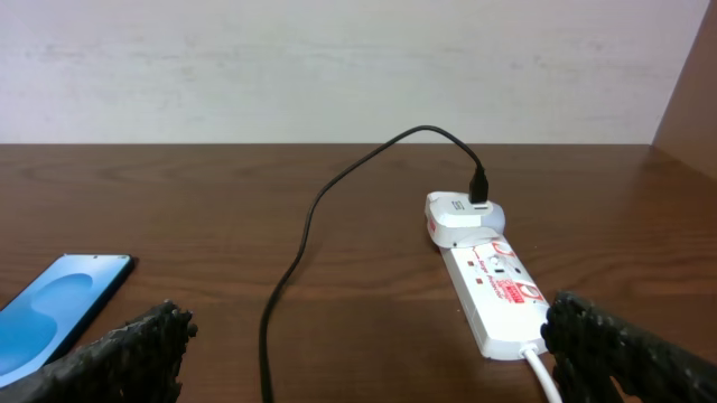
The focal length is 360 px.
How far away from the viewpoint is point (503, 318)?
27.3 cm

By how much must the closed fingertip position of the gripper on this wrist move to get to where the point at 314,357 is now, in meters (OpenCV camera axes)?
(-0.030, 0.084, 0.177)

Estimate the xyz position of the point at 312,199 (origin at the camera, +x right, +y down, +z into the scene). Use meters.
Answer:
(-0.055, 0.000, 0.464)

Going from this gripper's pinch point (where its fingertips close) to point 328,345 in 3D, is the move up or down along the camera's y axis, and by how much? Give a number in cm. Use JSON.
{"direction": "down", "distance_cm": 7.8}

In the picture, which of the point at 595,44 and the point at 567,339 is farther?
the point at 595,44

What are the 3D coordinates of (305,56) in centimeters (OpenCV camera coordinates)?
(-7.5, -21.6, 54.7)

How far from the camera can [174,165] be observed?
1.779 ft

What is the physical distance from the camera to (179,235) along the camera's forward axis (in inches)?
15.64

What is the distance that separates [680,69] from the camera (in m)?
0.58

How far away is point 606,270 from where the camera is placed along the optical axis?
1.177ft

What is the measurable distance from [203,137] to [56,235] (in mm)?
266

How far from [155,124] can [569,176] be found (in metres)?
0.65

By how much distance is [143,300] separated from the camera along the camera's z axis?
316mm

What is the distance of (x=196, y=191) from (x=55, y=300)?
0.662 ft

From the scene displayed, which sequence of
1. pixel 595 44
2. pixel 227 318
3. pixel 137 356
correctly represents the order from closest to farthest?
pixel 137 356 → pixel 227 318 → pixel 595 44

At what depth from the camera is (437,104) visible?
593 mm

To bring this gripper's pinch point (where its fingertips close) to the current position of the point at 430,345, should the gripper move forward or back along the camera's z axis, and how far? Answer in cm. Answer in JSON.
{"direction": "forward", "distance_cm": 18.7}

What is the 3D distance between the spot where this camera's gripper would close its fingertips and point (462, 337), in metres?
0.22

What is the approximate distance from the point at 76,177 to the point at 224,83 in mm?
247

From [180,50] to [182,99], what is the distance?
0.07 m

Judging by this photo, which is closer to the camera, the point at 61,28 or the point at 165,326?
the point at 165,326

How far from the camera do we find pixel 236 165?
0.55 meters

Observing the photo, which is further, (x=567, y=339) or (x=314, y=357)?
(x=314, y=357)

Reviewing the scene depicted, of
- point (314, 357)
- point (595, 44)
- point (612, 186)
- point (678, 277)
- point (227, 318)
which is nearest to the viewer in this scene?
point (314, 357)

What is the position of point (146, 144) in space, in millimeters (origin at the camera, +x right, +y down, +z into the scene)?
(-350, -92, 606)

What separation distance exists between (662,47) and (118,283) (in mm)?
793

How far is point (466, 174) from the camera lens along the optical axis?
0.53 meters
